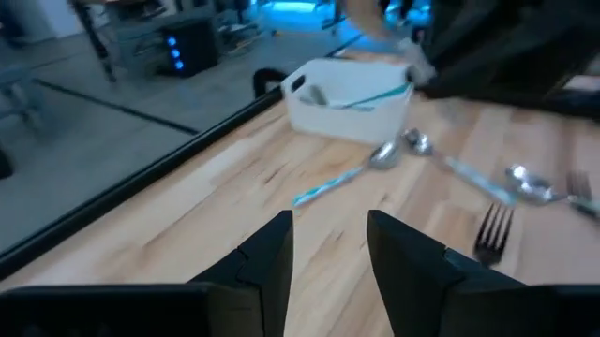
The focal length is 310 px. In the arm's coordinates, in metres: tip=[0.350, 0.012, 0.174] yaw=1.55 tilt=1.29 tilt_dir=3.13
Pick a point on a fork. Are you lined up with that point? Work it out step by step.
Fork: at (494, 229)
Going straight down, the gripper lands: below the image
Error right in the image ≈ 0.188 m
Error up in the image ≈ 0.148 m
Image right, in the arm's axes = (cos(yaw), sin(yaw)) = (cos(1.55), sin(1.55)) = (0.021, 1.000)
Image up, in the arm's axes = (-sin(yaw), cos(yaw)) = (-1.000, 0.021)
Move = error right × image right + error up × image up = 0.188 × (0.021, 1.000) + 0.148 × (-1.000, 0.021) = (-0.144, 0.191) m
Target = tip + move = (0.350, 0.012) + (-0.144, 0.191) = (0.206, 0.203) m
Distance to move = √((-0.144)² + 0.191²) = 0.239 m
Lined up (within 0.02 m)? 0.239 ≥ 0.02, so no
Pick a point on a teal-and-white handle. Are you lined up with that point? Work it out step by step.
Teal-and-white handle: at (467, 172)
Going straight down, the gripper lands: below the image
Error right in the image ≈ 0.200 m
Error up in the image ≈ 0.246 m
Image right, in the arm's axes = (cos(yaw), sin(yaw)) = (cos(1.55), sin(1.55)) = (0.021, 1.000)
Image up, in the arm's axes = (-sin(yaw), cos(yaw)) = (-1.000, 0.021)
Move = error right × image right + error up × image up = 0.200 × (0.021, 1.000) + 0.246 × (-1.000, 0.021) = (-0.242, 0.205) m
Target = tip + move = (0.350, 0.012) + (-0.242, 0.205) = (0.108, 0.217) m
Distance to move = √((-0.242)² + 0.205²) = 0.317 m
Lined up (within 0.02 m)? 0.317 ≥ 0.02, so no
